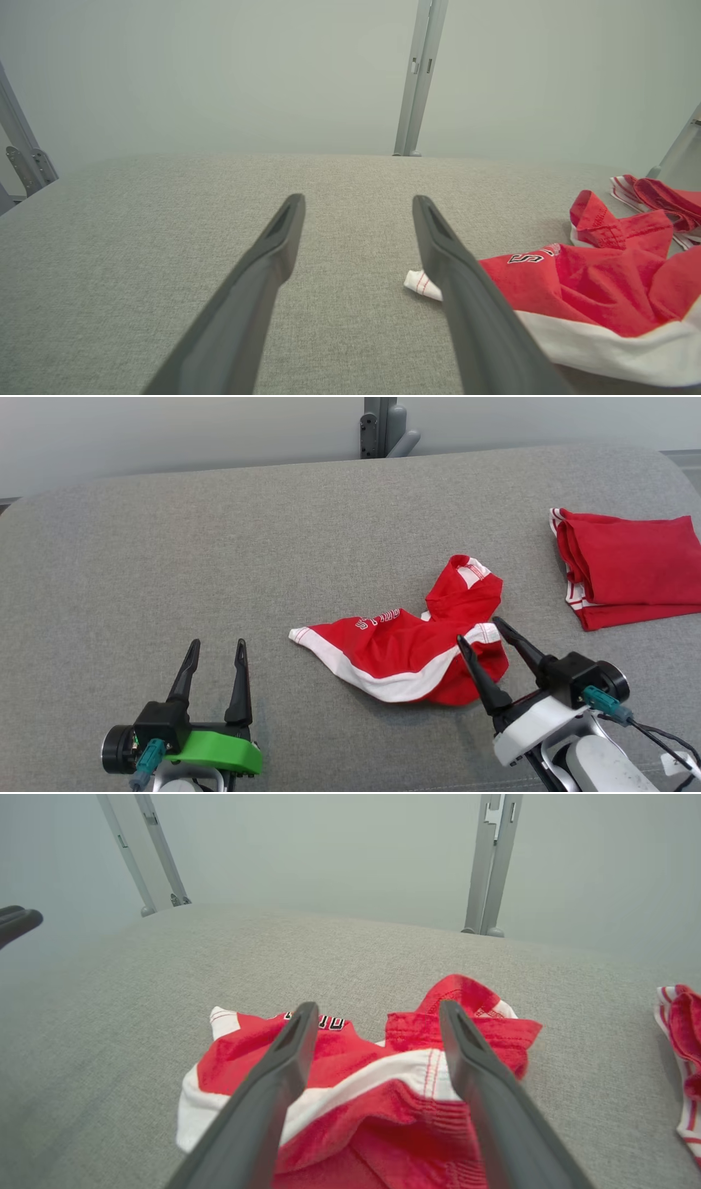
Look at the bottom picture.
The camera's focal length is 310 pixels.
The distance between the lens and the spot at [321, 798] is 70.9 cm.
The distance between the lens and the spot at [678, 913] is 52.7 cm.
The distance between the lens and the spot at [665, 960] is 57.8 cm.
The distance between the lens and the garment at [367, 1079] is 13.0 cm.
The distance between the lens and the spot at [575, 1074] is 21.8 cm.
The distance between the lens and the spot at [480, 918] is 70.5 cm.
